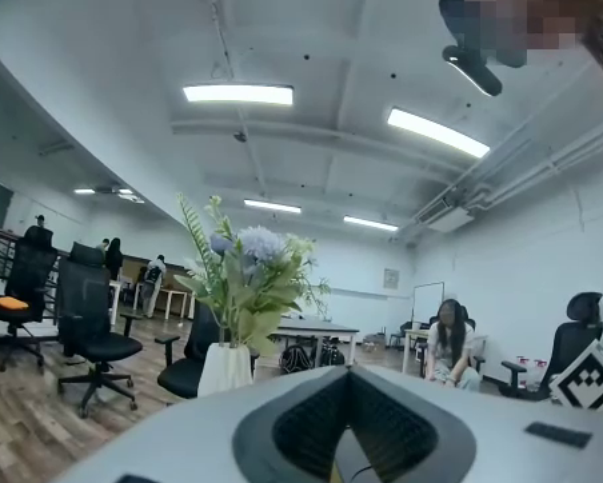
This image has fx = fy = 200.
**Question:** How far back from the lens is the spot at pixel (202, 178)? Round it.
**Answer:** I'd estimate 461 centimeters.

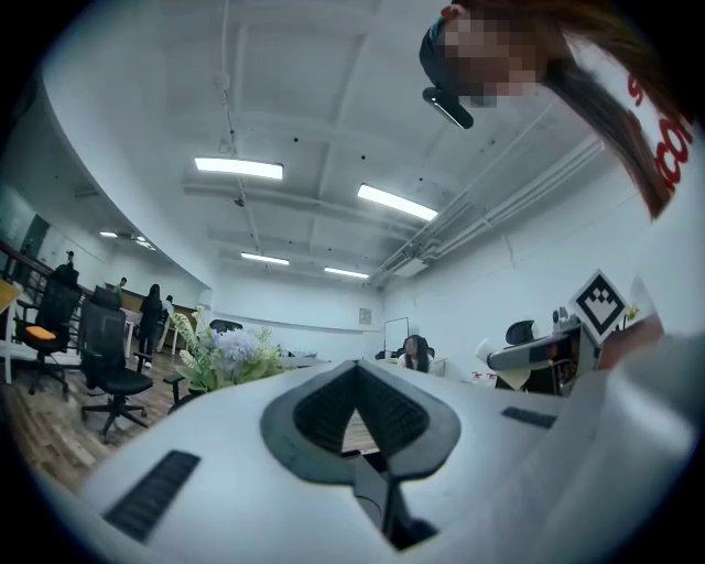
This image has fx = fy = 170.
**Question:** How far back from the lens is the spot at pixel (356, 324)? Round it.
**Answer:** I'd estimate 546 centimeters.

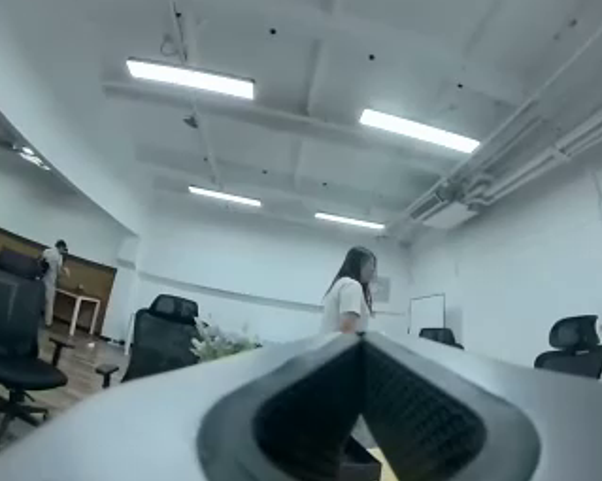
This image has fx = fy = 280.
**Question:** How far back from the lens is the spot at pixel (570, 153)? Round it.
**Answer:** I'd estimate 189 centimeters.

